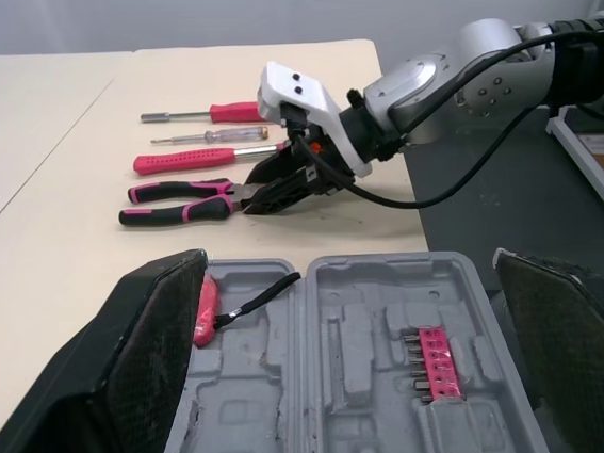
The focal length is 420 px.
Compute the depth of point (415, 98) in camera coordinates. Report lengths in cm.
approximately 28.9 centimeters
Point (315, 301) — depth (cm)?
approximately 27.7 centimeters
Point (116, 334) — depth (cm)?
approximately 6.4 centimeters
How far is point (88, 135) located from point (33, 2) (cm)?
approximately 84.9 centimeters
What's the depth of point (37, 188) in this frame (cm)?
approximately 42.7 centimeters
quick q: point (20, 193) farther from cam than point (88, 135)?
no
